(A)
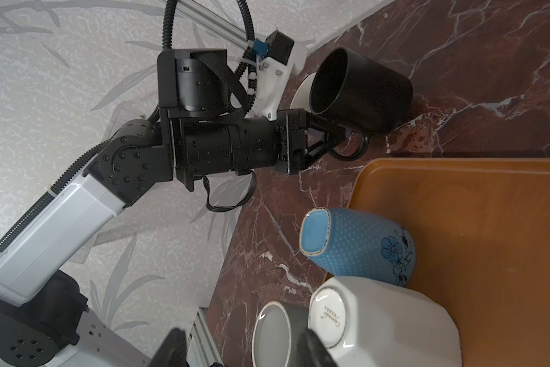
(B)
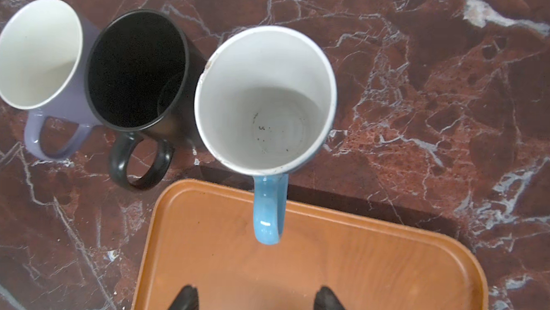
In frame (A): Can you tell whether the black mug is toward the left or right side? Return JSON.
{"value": "right"}
